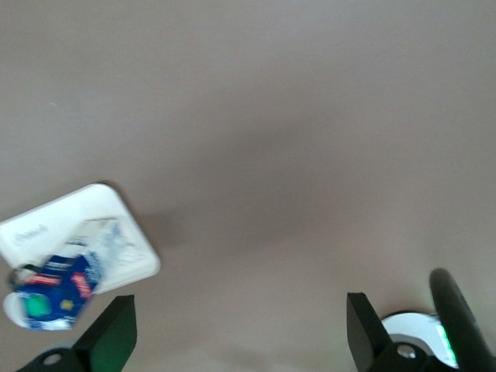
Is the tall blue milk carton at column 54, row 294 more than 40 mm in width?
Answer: Yep.
